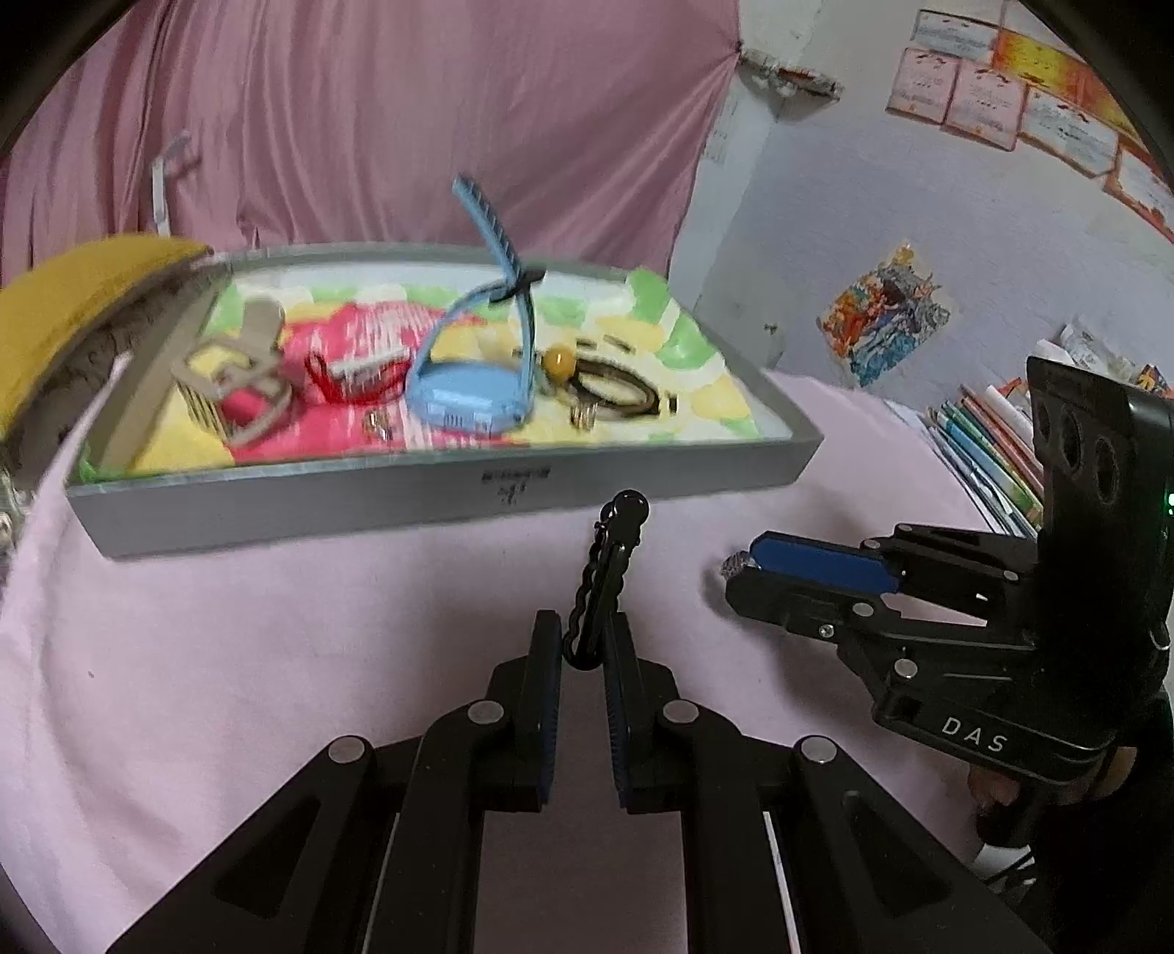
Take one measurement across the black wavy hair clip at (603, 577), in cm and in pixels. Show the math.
Real size ≈ 5.8 cm
Edge pixels: (576, 668), (630, 489)
Size in pixels = √((630 − 576)² + (668 − 489)²) = 187 px
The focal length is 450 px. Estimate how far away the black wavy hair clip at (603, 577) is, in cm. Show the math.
Depth = focal length × real size / size in pixels = 450 × 5.8 / 187 = 14.0 cm
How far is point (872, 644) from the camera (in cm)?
10.3
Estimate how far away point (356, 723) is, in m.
0.103
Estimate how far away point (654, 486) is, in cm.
19.0
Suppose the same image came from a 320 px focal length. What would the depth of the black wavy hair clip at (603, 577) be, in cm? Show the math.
Depth = focal length × real size / size in pixels = 320 × 5.8 / 187 = 9.9 cm
